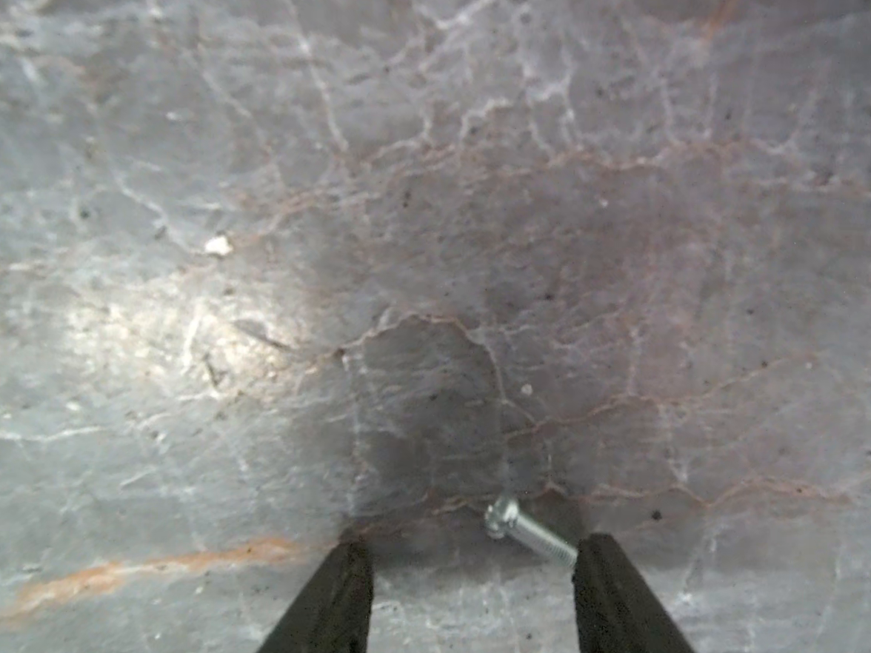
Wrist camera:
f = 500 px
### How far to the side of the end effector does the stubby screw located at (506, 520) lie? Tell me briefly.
Close to 6 millimeters to the right.

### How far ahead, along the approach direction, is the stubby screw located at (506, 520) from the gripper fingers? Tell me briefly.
Around 5 millimeters to go.

